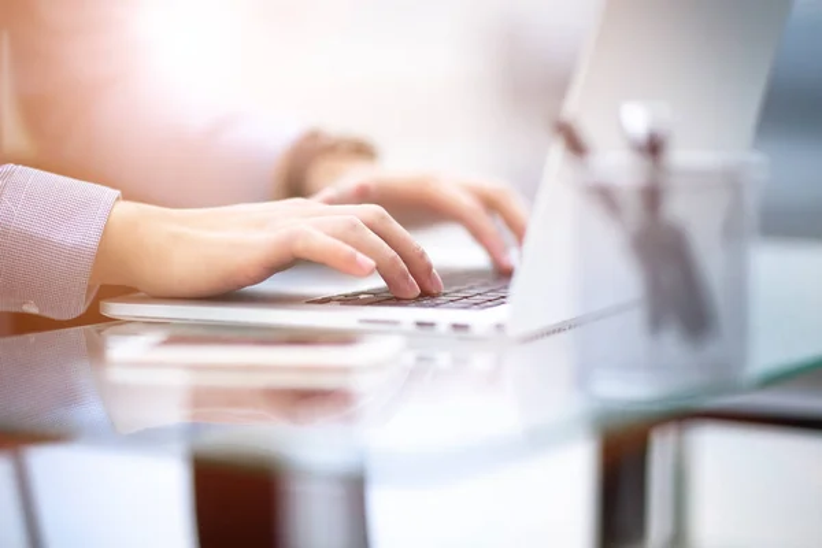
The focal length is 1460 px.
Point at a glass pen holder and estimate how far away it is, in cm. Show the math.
Pixel: (665, 270)
Opposite edges: (645, 399), (681, 155)
Apparent span = √((681 - 645)² + (399 - 155)²) = 247 px
Actual span ≈ 10.3 cm
Distance from the camera = focal length · actual span / apparent span = 1460 · 10.3 / 247 = 60.9 cm
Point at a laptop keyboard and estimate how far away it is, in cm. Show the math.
Pixel: (448, 299)
Opposite edges: (308, 303), (507, 288)
Apparent span = √((507 - 308)² + (303 - 288)²) = 200 px
Actual span ≈ 10.2 cm
Distance from the camera = focal length · actual span / apparent span = 1460 · 10.2 / 200 = 74.5 cm
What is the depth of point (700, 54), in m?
0.701
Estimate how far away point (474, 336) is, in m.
0.638
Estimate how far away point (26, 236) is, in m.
0.742
